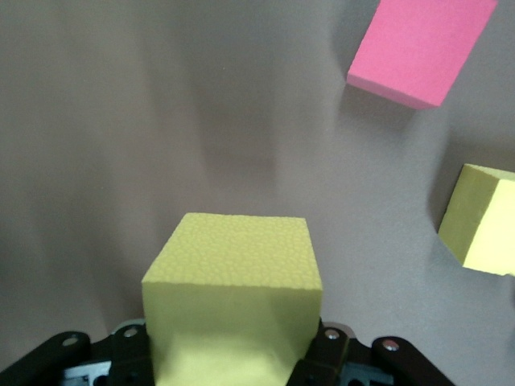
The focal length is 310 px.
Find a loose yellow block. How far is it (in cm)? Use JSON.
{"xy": [483, 229], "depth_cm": 19.9}
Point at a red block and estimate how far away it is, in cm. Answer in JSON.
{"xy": [418, 48], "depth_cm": 18.0}
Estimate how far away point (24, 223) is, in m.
0.361
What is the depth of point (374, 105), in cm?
24.8
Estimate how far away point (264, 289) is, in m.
0.104
